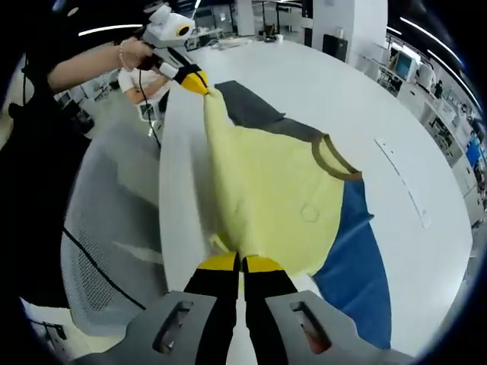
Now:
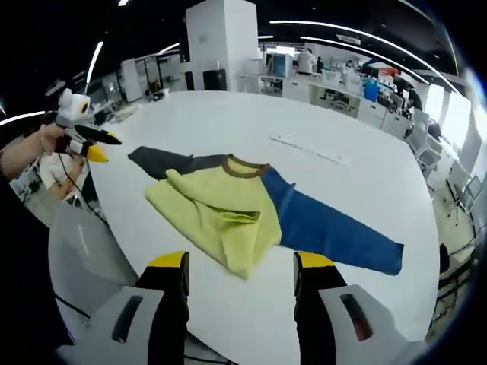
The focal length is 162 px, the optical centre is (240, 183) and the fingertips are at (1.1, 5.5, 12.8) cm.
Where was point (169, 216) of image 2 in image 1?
[223, 172]
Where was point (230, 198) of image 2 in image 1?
[299, 187]
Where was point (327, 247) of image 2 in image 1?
[348, 305]
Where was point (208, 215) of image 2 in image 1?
[260, 194]
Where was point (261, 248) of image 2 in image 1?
[293, 270]
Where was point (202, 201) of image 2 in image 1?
[267, 173]
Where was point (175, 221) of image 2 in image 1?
[226, 182]
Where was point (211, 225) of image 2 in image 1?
[255, 206]
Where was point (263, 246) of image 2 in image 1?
[296, 270]
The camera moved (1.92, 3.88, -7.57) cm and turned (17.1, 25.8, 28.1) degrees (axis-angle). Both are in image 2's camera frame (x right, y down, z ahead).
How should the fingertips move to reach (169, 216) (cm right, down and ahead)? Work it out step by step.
Match in image 1: (223, 172)
Lens distortion: too large to triangulate
Depth ≈ 33.1 cm
Right of the camera ≈ -15.9 cm
Down from the camera ≈ 7.4 cm
From the fingertips = (right, down, depth) − fingertips = (-15.9, 7.4, 33.1) − (1.1, 5.5, 12.8) = (-17.0, 1.9, 20.3) cm
Is that point where the fingertips would close? no
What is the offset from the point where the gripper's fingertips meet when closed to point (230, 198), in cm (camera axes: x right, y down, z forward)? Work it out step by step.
Match in image 1: (299, 187)
Lens distortion: small
With the camera's turn undone = (299, 187) rotated by (-17.1, -25.8, -28.1) degrees = (233, 224)
Disparity in y = 224 − 198 = 26 px
Pixels from centre = 224 − 183 = 41 px
Depth = (focal length × move down − pixels from centre × move ahead) / disparity = (162 × 3.88 − 41 × (-7.57)) / 26 = (628.56 − (-310.37)) / 26 = 938.93 / 26 = 36.1 cm
Right of the camera = (x − centre x) × depth / focal length = (230 − 240) × 36.1 / 162 = -2.2 cm
Down from the camera = (y − centre y) × depth / focal length = (198 − 183) × 36.1 / 162 = 3.3 cm
From the fingertips = (right, down, depth) − fingertips = (-2.2, 3.3, 36.1) − (1.1, 5.5, 12.8) = (-3.3, -2.2, 23.3) cm
Is that point where the fingertips would close? no
